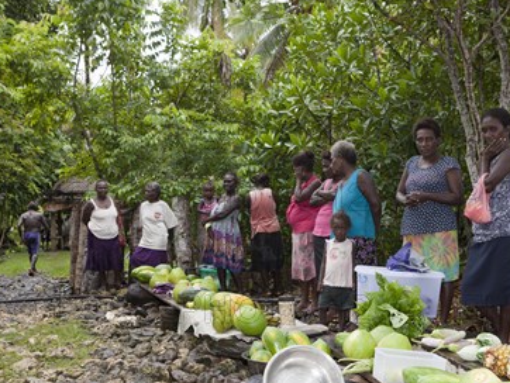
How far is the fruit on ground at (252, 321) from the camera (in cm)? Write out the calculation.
Endpoints: (233, 321), (267, 321)
True size: about 29.4 cm
Size in the image = 267 - 233 = 34 px
Focal length: about 630 px
Depth = focal length * true size / size in the image = 630 * 29.4 / 34 = 544.8 cm
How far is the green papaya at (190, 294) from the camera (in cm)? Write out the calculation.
Endpoints: (178, 304), (201, 288)
True size: about 31.0 cm
Size in the image = sqrt((201 - 178)^2 + (304 - 288)^2) = 28 px
Depth = focal length * true size / size in the image = 630 * 31.0 / 28 = 697.5 cm
